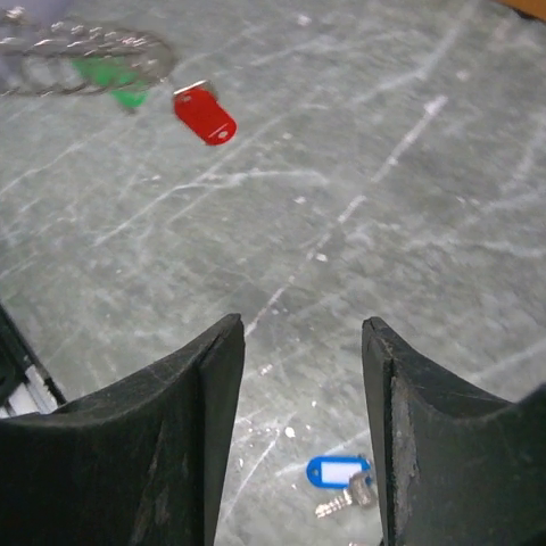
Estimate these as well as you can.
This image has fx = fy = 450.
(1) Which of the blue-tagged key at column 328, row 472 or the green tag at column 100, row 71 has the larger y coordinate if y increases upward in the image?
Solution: the green tag
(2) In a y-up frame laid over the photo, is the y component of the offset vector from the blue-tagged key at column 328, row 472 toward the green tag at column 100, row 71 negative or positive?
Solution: positive
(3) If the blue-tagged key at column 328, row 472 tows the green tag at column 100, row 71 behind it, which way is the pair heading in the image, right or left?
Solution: right
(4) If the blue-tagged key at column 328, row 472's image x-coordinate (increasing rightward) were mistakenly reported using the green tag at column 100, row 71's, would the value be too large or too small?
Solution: too small
